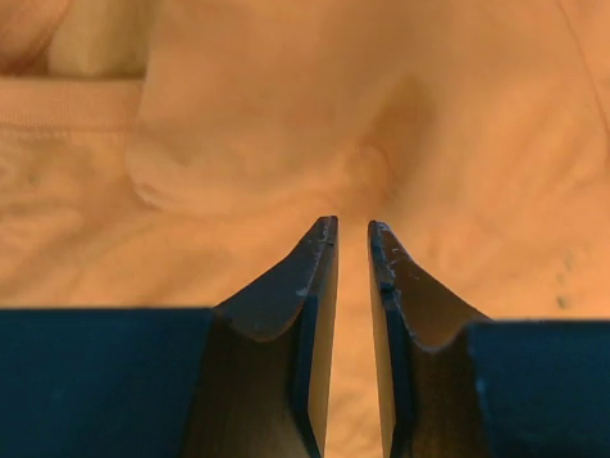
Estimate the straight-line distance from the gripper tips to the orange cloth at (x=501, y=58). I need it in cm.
8.0
